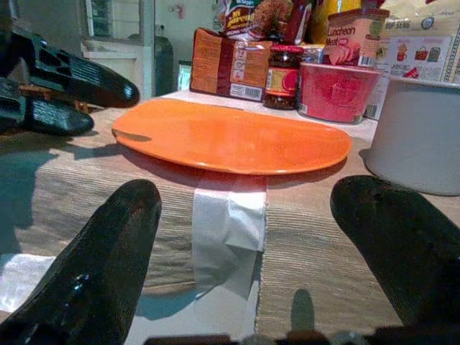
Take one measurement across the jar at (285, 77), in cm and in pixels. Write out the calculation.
Physical size ≈ 5.4 cm
Edges: (267, 74), (296, 79)
Size in the image = √((296 - 267)² + (79 - 74)²) = 29 px
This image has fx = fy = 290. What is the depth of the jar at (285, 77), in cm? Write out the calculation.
Depth = focal length × physical size / size in the image = 290 × 5.4 / 29 = 54.0 cm
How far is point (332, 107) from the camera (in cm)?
45.7
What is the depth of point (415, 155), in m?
0.223
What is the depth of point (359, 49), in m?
0.425
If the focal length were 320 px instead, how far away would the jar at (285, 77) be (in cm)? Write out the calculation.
Depth = focal length × physical size / size in the image = 320 × 5.4 / 29 = 59.6 cm
